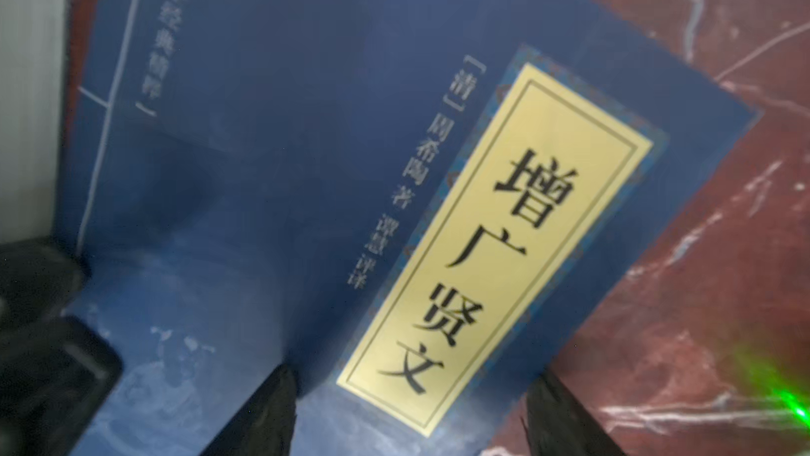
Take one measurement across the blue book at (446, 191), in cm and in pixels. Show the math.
Physical size ≈ 16.4 cm
Edges: (60, 191), (694, 191)
Size in the image = 694 - 60 = 634 px
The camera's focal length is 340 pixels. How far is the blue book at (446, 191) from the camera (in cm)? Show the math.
Distance from the camera = focal length · physical size / size in the image = 340 · 16.4 / 634 = 8.8 cm
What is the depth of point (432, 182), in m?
0.081
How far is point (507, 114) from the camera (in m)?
0.077
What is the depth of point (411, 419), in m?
0.101
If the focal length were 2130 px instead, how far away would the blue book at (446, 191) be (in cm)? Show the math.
Distance from the camera = focal length · physical size / size in the image = 2130 · 16.4 / 634 = 55.1 cm
